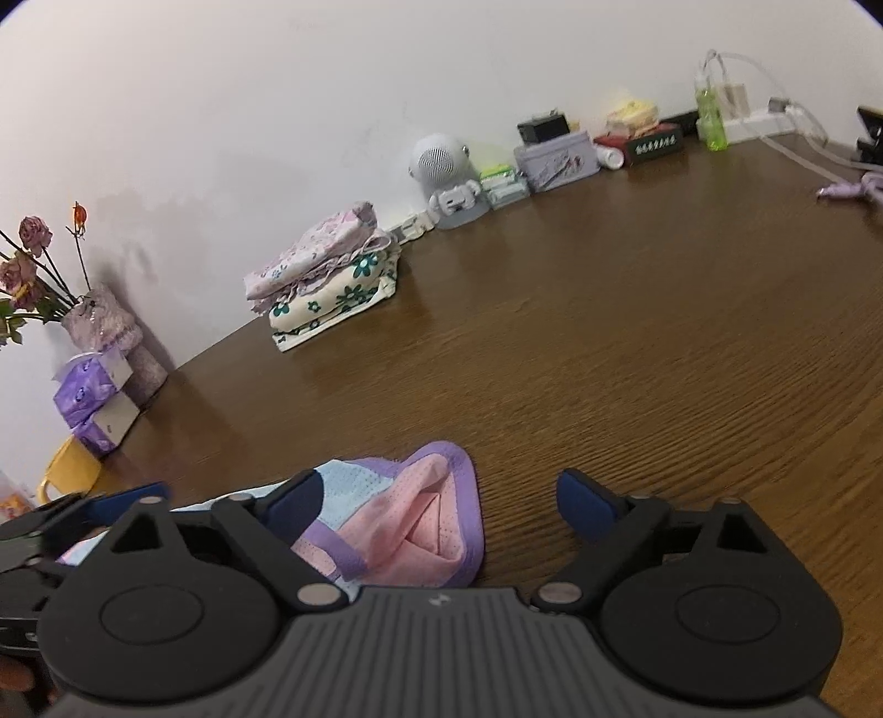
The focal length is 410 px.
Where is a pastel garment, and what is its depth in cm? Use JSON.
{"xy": [366, 283], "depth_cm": 43.2}
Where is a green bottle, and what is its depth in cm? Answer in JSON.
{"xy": [712, 130], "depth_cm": 39.8}
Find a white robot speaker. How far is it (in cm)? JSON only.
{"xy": [442, 168], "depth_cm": 50.3}
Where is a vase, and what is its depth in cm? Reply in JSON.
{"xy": [96, 325], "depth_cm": 55.3}
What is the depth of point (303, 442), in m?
0.296
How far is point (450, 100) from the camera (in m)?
0.509
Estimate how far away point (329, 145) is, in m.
0.537
